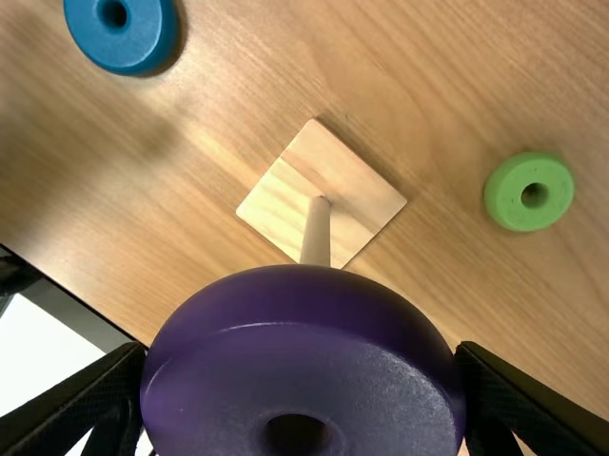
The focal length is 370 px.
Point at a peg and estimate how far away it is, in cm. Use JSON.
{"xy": [317, 233], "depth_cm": 19.3}
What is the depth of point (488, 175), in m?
0.252
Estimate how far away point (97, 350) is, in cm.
34.3
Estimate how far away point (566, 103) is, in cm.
23.3
